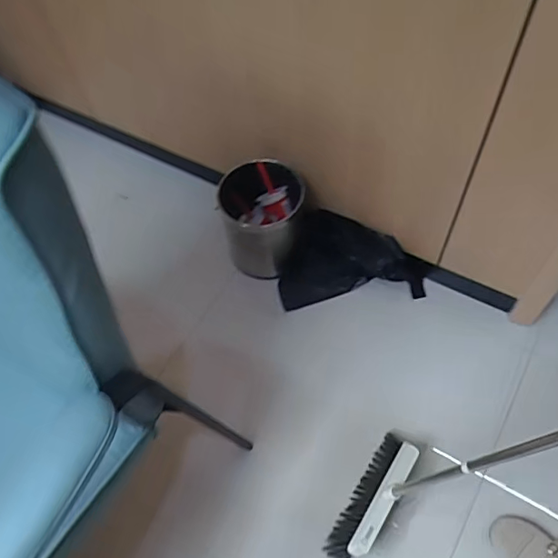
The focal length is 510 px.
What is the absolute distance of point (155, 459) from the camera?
1.25 meters

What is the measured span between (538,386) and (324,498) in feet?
2.09

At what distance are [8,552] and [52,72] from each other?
1727 mm

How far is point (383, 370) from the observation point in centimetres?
142.0

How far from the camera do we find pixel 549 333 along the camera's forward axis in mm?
1410

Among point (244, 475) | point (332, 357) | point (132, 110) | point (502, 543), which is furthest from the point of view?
point (132, 110)

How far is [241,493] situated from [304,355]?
396 millimetres

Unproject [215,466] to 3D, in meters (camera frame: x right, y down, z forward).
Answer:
(-0.159, 0.472, 1.290)

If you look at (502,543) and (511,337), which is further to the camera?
(511,337)

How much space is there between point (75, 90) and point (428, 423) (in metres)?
1.68

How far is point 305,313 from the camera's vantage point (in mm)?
1492

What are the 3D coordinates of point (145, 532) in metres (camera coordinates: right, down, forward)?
(-0.307, 0.583, 1.181)

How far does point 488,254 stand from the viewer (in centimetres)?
133.9

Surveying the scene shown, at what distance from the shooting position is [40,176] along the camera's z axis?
1.486ft

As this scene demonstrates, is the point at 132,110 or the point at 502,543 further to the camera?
the point at 132,110

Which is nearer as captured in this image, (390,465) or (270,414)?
(390,465)

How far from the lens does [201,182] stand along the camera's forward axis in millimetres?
1837

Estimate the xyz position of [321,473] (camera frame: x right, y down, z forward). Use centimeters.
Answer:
(10.8, 49.6, 130.4)

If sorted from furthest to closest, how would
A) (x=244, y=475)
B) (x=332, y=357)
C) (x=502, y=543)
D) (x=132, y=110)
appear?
(x=132, y=110), (x=332, y=357), (x=244, y=475), (x=502, y=543)

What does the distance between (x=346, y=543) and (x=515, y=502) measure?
398mm

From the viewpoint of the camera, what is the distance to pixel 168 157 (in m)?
1.89

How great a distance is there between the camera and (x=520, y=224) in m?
1.25

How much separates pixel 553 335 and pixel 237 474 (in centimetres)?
93.8
